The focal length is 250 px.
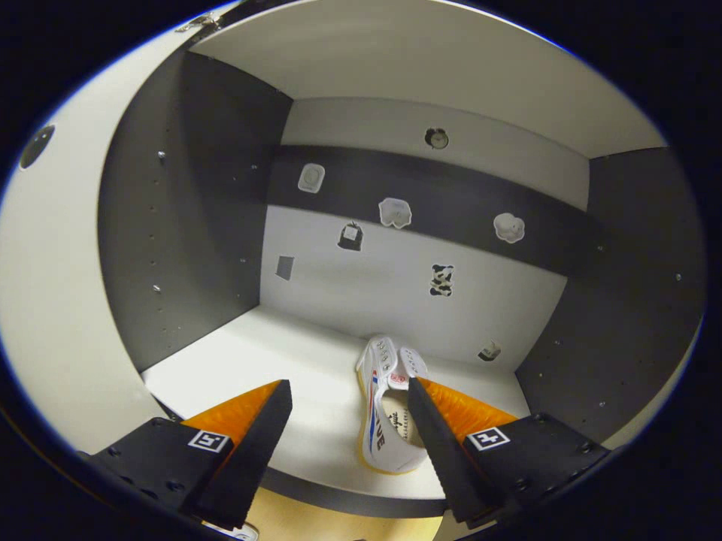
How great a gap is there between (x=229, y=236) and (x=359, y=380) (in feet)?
0.920

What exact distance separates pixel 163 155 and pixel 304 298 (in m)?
0.324

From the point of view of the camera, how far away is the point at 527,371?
11.42 inches

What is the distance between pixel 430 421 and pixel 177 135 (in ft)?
1.078

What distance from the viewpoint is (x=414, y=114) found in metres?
0.281

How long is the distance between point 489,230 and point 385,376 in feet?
0.831

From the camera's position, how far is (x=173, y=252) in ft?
0.668

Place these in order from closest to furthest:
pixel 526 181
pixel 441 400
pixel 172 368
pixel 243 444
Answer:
pixel 243 444
pixel 441 400
pixel 172 368
pixel 526 181

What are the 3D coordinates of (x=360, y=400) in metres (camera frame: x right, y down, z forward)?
(0.002, 0.173, 0.243)

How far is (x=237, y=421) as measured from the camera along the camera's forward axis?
3.14 inches

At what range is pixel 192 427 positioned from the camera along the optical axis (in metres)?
0.063

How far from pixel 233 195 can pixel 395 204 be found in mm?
225

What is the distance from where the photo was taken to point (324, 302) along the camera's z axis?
0.388m

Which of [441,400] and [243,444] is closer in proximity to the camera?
[243,444]

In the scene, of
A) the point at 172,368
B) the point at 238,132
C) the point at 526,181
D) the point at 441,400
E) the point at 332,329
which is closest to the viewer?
the point at 441,400

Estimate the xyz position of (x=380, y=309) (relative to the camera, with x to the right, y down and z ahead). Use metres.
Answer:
(0.030, 0.068, 0.367)

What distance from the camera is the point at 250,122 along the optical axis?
0.243 metres

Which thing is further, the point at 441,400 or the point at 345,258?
the point at 345,258

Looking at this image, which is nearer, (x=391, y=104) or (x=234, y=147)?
(x=234, y=147)

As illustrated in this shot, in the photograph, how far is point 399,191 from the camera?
0.317 m

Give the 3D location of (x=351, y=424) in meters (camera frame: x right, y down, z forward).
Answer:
(-0.007, 0.182, 0.203)

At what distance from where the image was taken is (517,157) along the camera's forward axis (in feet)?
0.848

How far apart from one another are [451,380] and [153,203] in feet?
1.456
